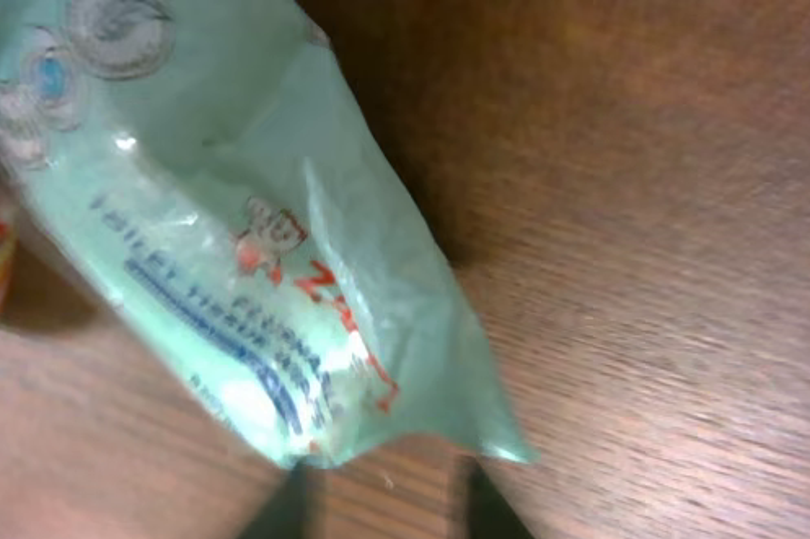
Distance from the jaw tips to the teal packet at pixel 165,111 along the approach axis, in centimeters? 1.7 cm
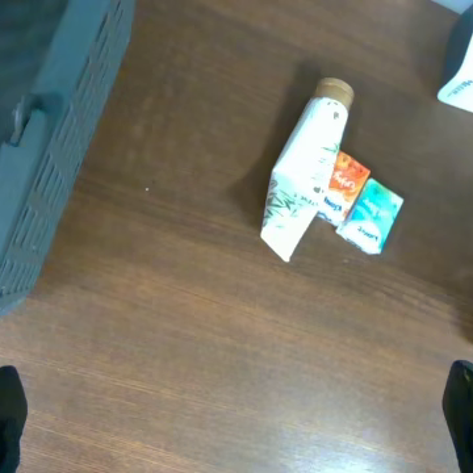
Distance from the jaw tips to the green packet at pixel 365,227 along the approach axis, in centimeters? 37.3 cm
